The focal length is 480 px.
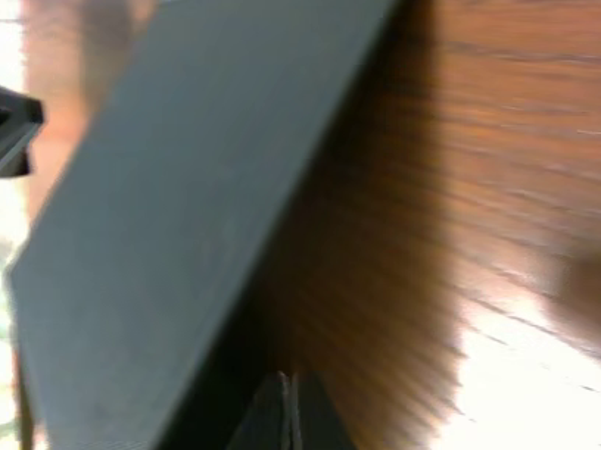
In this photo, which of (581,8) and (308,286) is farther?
(308,286)

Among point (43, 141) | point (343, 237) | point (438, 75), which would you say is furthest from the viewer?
point (43, 141)

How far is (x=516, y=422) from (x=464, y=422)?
1.4 cm

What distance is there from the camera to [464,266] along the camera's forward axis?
0.114 metres

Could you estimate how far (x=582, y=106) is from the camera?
9.2cm

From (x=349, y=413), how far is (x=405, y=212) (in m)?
0.068

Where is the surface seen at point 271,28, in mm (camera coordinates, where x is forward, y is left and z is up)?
(171, 10, 70)

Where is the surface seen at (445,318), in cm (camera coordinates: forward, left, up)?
(11.9, -3.6, -2.3)

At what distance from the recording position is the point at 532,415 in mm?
102

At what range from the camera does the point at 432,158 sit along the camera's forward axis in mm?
120

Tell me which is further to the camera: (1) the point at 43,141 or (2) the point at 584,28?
(1) the point at 43,141

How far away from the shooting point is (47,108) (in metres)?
0.609

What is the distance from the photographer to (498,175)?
0.348ft

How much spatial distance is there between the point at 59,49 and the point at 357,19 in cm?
49.5

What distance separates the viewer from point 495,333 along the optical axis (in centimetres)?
10.8

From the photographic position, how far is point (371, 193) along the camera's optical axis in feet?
0.451

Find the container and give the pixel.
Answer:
(202, 191)

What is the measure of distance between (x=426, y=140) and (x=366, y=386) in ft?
0.244
